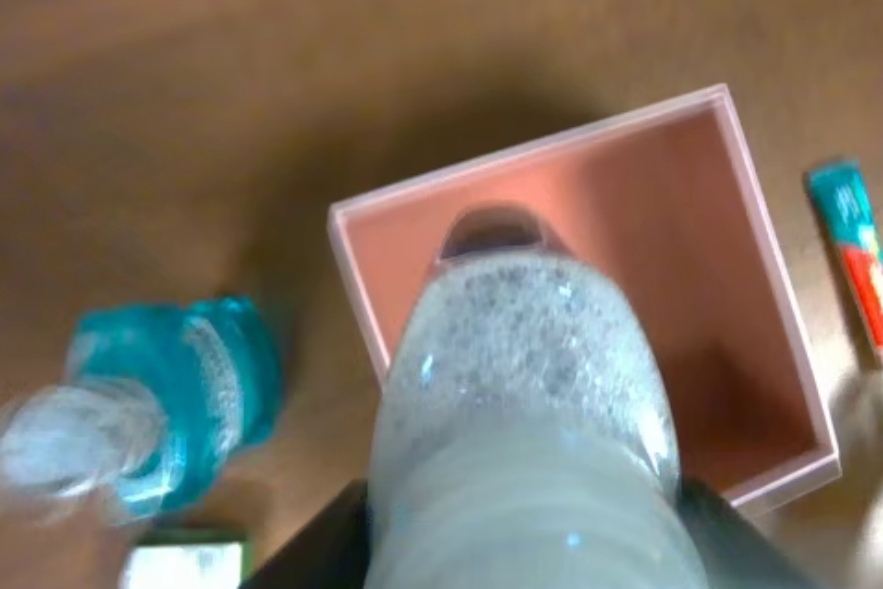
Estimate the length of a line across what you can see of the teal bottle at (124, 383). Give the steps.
Physical span ≈ 8.0 cm
Edge pixels: (118, 308), (136, 520)
Span in the image = √((136 − 118)² + (520 − 308)²) = 213 px
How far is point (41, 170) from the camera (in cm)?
32.2
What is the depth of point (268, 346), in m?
0.327
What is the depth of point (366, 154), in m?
0.348
